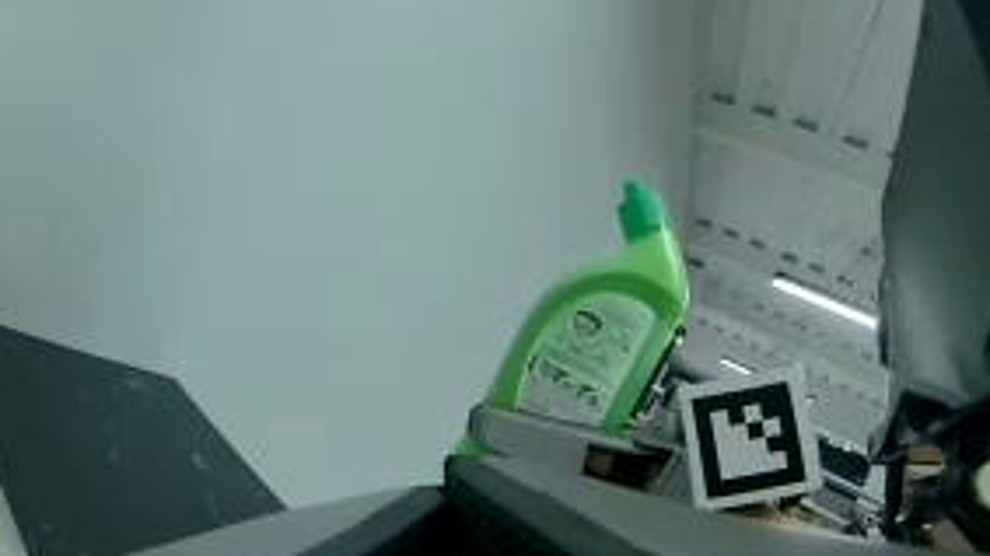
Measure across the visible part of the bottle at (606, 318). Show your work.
Real span ≈ 8.5 cm
Edges: (552, 286), (666, 355)
Apparent span = √((666 - 552)² + (355 - 286)²) = 133 px
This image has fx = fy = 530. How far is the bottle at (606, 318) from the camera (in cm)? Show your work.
Distance = focal length · real span / apparent span = 530 · 8.5 / 133 = 33.9 cm
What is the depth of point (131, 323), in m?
0.561
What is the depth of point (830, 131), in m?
2.318
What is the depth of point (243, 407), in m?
0.763
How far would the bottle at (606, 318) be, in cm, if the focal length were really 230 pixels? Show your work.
Distance = focal length · real span / apparent span = 230 · 8.5 / 133 = 14.7 cm
